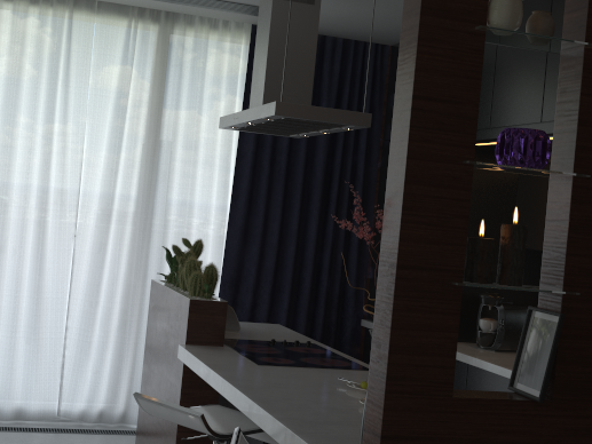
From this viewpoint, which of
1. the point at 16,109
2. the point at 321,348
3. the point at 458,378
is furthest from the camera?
the point at 16,109

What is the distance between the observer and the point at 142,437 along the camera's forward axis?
532 cm

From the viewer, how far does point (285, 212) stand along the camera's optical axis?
6472mm

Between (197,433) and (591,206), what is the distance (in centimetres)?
254

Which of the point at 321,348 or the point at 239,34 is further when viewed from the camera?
the point at 239,34

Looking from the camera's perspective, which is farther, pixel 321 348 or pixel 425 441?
pixel 321 348

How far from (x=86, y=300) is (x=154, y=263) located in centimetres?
46

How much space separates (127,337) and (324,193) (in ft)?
5.09

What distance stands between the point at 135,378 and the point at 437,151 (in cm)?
422

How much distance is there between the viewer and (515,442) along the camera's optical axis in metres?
2.49

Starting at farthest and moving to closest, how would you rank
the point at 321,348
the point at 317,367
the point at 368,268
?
the point at 368,268 → the point at 321,348 → the point at 317,367

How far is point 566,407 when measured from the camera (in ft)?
8.31

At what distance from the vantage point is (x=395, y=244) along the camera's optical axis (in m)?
2.40

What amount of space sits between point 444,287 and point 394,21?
3625mm

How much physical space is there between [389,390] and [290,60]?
9.24ft

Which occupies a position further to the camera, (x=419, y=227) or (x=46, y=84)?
(x=46, y=84)

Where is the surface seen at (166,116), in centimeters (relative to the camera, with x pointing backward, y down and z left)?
(-627, -66, 80)

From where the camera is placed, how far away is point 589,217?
2535mm

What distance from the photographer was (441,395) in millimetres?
2427

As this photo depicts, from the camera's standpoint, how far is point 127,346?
20.3 feet

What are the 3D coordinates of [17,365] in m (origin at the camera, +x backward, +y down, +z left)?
(-6.03, 0.85, 1.66)

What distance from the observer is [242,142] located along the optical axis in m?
6.33

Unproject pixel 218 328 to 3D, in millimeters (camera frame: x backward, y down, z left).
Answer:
(-4570, 481, 351)
